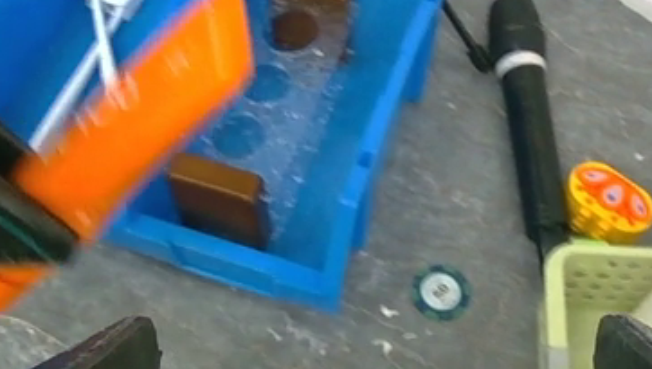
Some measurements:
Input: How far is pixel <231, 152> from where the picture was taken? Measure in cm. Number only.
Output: 50.2
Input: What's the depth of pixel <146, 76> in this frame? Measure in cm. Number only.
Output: 23.7
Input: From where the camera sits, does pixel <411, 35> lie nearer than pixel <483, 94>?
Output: Yes
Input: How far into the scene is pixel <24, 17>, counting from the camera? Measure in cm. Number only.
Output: 59.6
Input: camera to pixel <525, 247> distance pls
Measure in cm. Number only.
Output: 54.4
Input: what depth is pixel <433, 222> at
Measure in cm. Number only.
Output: 55.5
